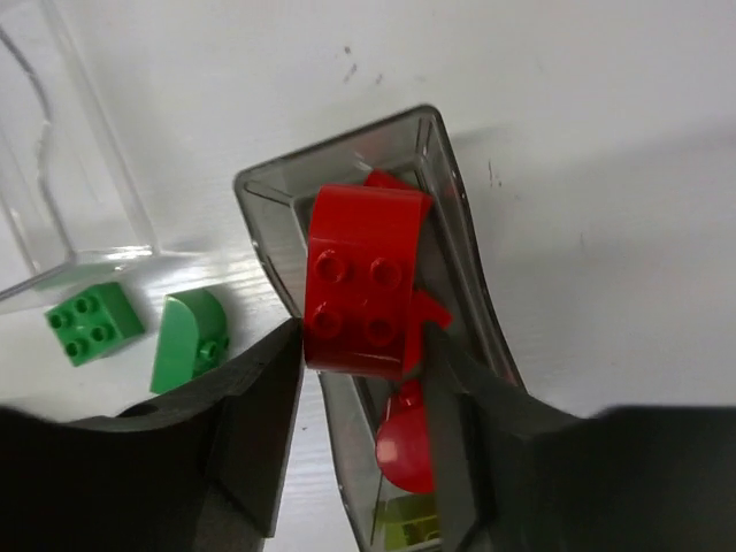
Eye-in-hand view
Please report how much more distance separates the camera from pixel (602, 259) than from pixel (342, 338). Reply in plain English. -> Seen from the camera, pixel (602, 259) lies further off than pixel (342, 338) by about 8.4 centimeters.
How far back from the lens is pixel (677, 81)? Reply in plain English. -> The photo places pixel (677, 81) at a depth of 21.0 centimeters.
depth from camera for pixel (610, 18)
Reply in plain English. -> From the viewpoint of this photo, pixel (610, 18) is 21.2 centimeters away.
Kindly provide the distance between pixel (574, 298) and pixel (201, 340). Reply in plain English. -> The direct distance between pixel (574, 298) and pixel (201, 340) works out to 17.9 centimeters.
